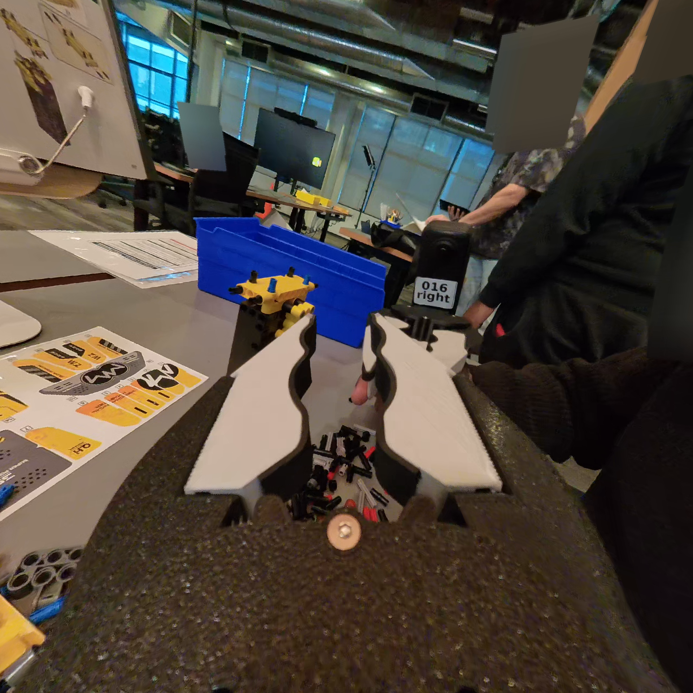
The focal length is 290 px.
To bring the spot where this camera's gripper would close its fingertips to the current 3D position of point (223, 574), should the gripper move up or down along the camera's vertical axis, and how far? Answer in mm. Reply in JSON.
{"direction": "down", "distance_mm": 51}

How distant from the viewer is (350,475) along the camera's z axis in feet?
0.764

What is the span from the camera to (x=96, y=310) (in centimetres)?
31.8

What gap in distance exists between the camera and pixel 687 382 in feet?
0.764

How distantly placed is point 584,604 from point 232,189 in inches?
92.74

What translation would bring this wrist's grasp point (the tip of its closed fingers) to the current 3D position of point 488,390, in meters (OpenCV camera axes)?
(0.172, 0.068, 0.200)

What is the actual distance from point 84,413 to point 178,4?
287.58 inches

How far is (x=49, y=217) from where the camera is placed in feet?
7.684

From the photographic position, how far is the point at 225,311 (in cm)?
41.7

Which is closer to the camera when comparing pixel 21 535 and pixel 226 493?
pixel 226 493

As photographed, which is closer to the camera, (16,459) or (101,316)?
(16,459)

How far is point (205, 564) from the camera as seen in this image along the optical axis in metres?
0.047

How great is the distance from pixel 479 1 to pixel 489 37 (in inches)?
12.91

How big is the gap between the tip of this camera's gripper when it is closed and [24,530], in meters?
0.192

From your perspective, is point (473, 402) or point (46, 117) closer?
point (473, 402)

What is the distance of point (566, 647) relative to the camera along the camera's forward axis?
40 mm

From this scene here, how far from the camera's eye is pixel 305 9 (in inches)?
150.13

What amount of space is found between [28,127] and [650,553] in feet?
1.677

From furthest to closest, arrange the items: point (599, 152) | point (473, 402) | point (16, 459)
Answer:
point (599, 152), point (16, 459), point (473, 402)

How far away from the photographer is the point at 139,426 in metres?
0.214

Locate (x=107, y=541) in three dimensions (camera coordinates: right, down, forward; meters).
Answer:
(-0.044, 0.036, 0.054)

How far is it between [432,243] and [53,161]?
0.299 m

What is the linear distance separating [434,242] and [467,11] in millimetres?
4685

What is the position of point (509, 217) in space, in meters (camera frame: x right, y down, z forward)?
(0.721, -0.572, 1.290)

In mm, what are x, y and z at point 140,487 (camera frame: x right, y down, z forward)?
(-44, 30, 63)

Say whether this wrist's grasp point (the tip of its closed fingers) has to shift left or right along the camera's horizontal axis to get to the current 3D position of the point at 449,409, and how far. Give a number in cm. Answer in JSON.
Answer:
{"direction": "right", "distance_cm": 2.9}

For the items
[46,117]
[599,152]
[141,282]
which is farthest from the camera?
[599,152]
